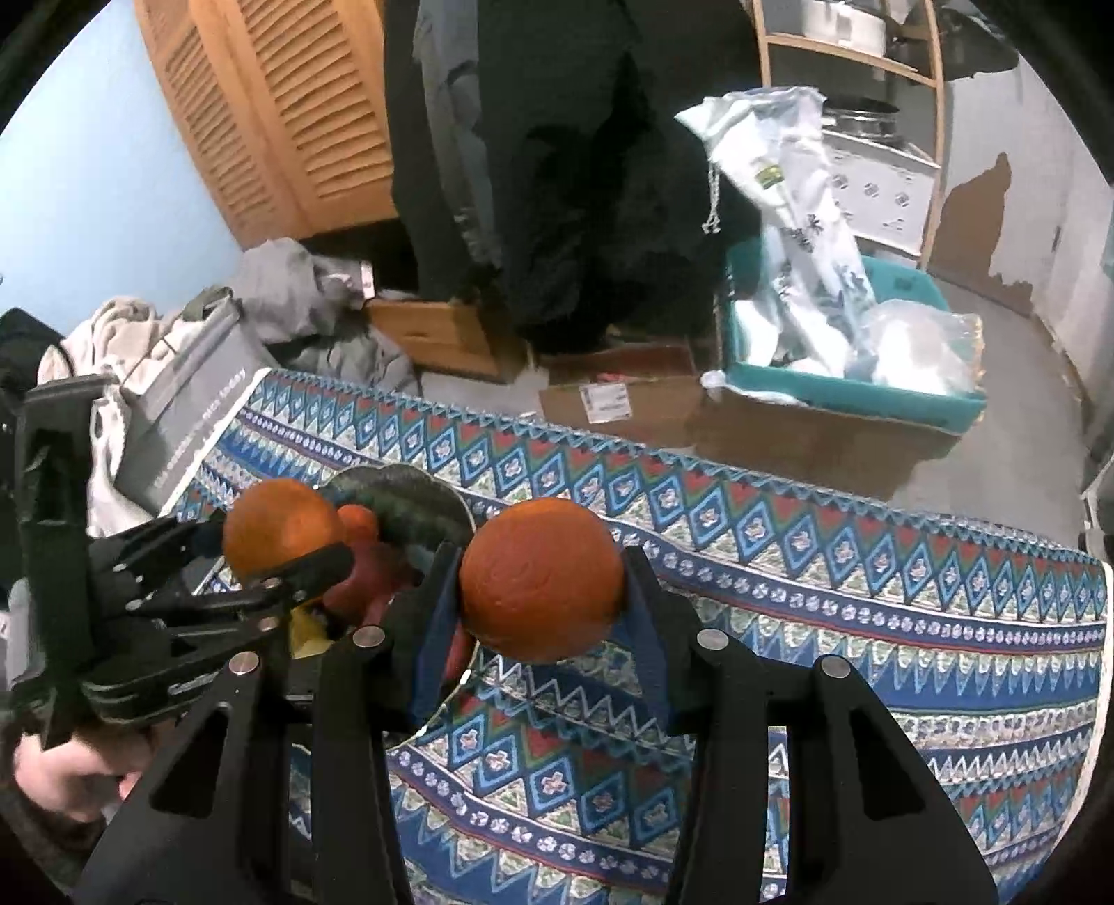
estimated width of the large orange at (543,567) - 0.041m
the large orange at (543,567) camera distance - 0.097m
